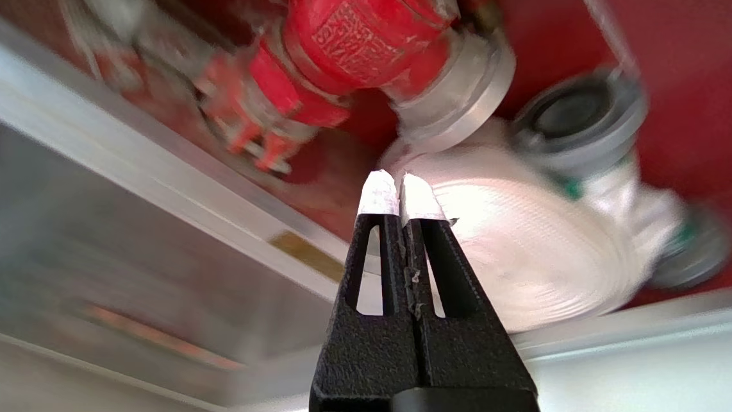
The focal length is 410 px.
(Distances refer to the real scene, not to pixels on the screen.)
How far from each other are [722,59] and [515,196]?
210 millimetres

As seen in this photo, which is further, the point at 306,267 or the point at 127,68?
the point at 306,267

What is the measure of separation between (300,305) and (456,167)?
257 millimetres

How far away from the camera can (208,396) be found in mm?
945

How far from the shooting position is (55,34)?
0.993ft

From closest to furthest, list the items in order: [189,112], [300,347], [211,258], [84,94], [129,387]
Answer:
[84,94], [189,112], [211,258], [300,347], [129,387]

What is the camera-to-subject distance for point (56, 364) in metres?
0.887

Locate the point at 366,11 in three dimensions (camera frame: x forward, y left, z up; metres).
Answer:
(0.258, 0.000, 0.121)

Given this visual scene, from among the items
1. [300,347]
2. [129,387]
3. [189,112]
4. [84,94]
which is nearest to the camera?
[84,94]

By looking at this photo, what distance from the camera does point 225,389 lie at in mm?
873

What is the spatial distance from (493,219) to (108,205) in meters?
0.367

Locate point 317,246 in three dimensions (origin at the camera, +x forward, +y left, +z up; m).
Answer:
(0.392, 0.046, -0.038)

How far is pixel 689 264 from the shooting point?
438mm

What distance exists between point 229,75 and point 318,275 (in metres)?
0.211

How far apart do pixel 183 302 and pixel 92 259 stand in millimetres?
122

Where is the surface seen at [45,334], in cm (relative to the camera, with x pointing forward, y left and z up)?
(74.6, 58.8, -23.4)

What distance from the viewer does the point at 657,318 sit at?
40.8 cm

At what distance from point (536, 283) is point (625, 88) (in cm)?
21.5

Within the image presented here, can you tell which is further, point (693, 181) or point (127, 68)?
point (693, 181)

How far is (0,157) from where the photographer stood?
14.03 inches

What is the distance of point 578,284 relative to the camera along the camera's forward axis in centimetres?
43.9

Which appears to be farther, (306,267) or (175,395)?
(175,395)

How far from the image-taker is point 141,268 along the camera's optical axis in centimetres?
48.7
